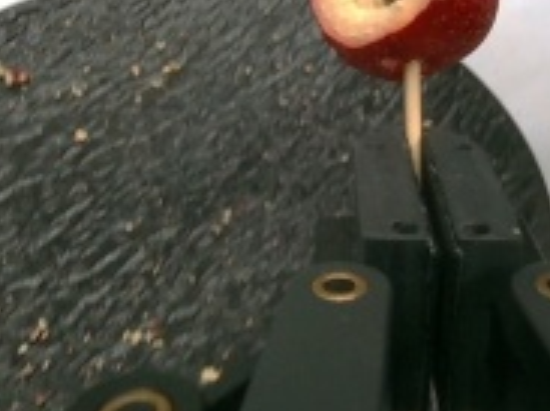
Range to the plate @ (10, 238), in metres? 0.192
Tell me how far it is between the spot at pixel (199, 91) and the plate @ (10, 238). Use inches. 3.2
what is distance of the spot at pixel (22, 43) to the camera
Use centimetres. 23.2
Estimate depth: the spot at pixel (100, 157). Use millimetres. 214
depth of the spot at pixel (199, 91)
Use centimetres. 23.5
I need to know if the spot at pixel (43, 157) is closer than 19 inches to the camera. yes
